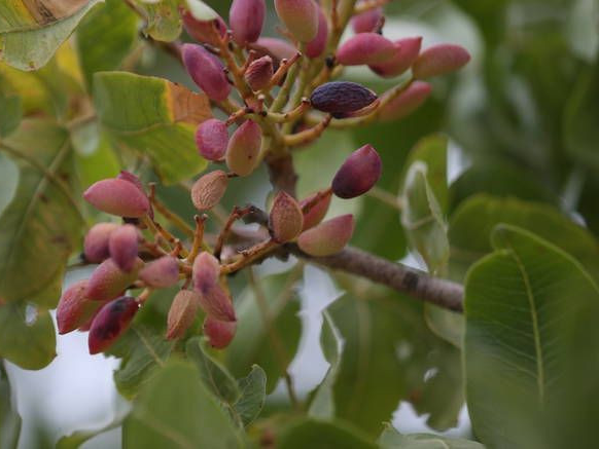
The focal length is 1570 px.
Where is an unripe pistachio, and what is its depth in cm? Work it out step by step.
Location: (211, 288)
Edges: (199, 254), (223, 320)
Span in the image = sqrt((223 - 199)**2 + (320 - 254)**2) = 70 px
Real span ~ 2.0 cm
Distance = focal length * real span / span in the image = 1570 * 2.0 / 70 = 44.9 cm
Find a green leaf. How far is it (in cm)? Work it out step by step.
Location: (31, 221)
Edges: (10, 301), (56, 124)
Span in the image = sqrt((56 - 10)**2 + (301 - 124)**2) = 183 px
Real span ~ 6.4 cm
Distance = focal length * real span / span in the image = 1570 * 6.4 / 183 = 54.9 cm
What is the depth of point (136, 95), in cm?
51.2
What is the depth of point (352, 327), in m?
0.657
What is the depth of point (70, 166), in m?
0.570
